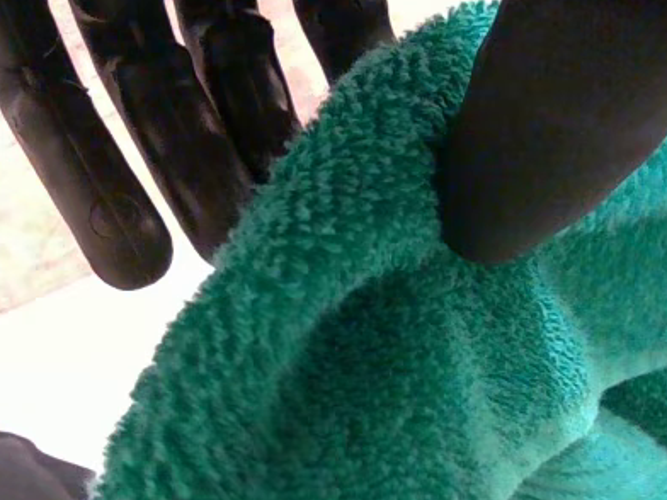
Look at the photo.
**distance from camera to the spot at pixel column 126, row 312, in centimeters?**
Roughly 55 centimeters

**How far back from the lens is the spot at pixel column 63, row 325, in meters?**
Roughly 0.57 meters

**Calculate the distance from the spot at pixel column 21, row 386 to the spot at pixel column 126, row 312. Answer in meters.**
Roughly 0.10 meters

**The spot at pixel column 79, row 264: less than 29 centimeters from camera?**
No

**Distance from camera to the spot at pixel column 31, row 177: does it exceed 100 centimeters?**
No

